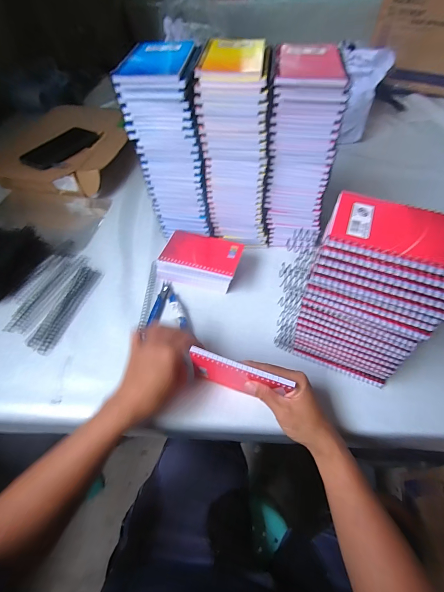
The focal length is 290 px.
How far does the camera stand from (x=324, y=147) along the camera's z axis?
396mm

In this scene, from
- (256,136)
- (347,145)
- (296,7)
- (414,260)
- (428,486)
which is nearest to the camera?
(414,260)

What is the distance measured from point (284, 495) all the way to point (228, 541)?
665mm

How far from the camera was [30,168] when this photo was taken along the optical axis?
2.088ft

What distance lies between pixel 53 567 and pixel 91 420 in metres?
0.939

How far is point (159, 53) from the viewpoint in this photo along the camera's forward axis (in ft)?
1.312

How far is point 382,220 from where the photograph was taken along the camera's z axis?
27.6cm

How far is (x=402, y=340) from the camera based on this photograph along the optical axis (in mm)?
315

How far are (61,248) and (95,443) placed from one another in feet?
1.316

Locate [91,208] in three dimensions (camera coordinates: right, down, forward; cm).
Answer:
(-31.0, -20.7, 68.2)

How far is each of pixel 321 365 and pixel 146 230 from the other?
0.418 meters

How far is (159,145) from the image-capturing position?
415 mm

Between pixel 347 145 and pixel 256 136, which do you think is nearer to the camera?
pixel 256 136

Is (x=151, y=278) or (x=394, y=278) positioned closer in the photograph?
(x=394, y=278)

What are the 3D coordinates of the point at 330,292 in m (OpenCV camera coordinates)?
(0.116, -0.004, 0.309)

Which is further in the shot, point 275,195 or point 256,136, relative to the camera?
point 275,195

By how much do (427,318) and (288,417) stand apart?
0.579ft

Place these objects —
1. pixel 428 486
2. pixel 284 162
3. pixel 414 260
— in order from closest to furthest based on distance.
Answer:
1. pixel 414 260
2. pixel 284 162
3. pixel 428 486

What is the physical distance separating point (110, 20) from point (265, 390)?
2.371 m

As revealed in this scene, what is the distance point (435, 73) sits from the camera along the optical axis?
2.898ft

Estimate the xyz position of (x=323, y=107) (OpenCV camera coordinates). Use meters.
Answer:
(0.126, -0.235, 0.359)

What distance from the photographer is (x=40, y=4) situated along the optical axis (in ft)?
3.433

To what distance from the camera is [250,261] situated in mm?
529
